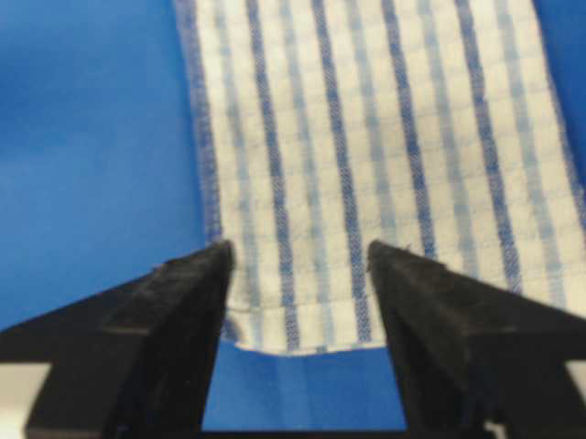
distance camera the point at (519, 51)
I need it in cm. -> about 22.0 centimetres
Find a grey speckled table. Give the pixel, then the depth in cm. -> grey speckled table not found
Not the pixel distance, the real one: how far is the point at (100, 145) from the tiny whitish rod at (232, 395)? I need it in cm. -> not in the image
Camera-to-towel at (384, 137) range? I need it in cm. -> about 22.9 centimetres
